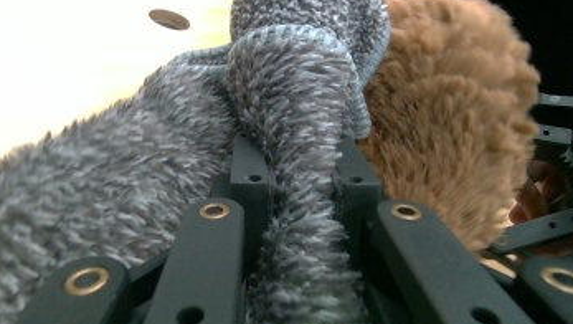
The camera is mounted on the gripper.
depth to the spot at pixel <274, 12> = 113 mm.
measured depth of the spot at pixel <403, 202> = 81 mm.
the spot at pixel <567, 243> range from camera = 187 mm.
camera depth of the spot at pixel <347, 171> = 89 mm.
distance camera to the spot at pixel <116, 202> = 92 mm.
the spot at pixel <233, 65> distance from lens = 107 mm.
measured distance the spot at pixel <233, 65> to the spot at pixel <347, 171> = 47 mm.
